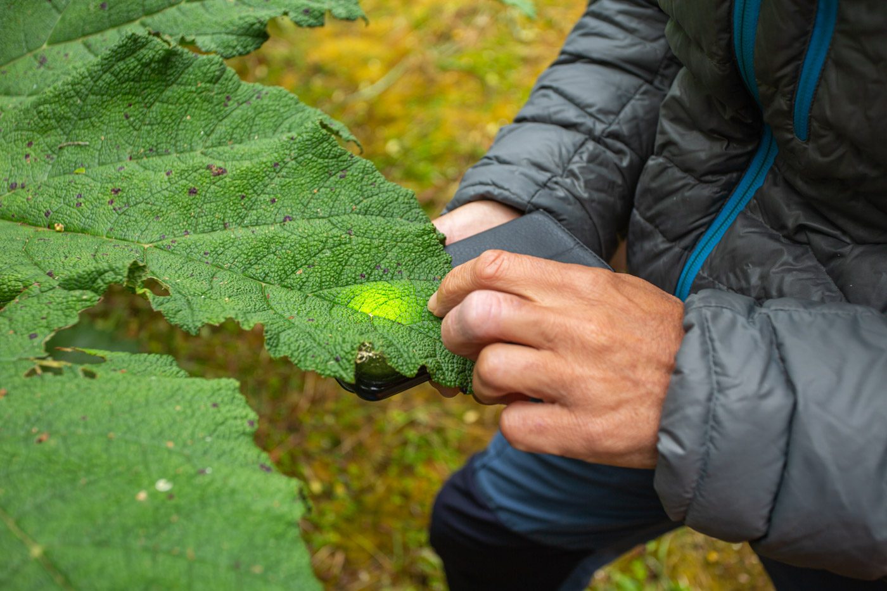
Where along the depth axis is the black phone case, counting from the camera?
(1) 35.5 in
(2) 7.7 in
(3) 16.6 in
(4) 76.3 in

(3) 16.6 in

